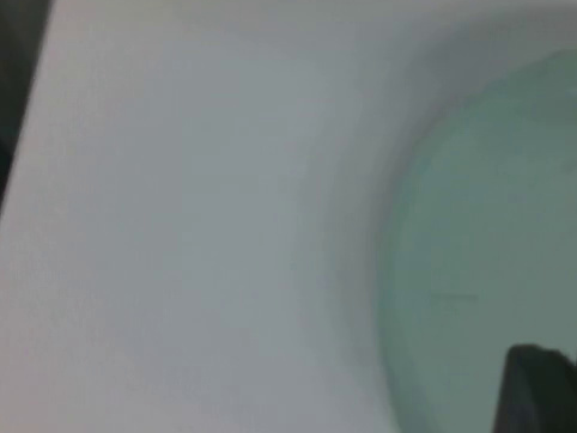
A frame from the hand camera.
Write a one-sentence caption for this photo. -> A pale green plate sits on a white surface, with a dark object at the lower right corner.
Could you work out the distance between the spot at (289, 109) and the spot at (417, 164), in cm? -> That's roughly 5.0 cm.
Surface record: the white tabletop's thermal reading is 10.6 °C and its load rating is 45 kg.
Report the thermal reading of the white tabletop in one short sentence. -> The white tabletop's thermal reading is 10.6 °C.
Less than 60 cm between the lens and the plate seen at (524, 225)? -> yes
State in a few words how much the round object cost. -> Can't tell from the photo.
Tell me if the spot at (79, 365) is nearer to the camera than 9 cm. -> no
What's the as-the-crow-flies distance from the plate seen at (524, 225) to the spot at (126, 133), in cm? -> That's roughly 14.5 cm.
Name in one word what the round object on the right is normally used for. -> Serving
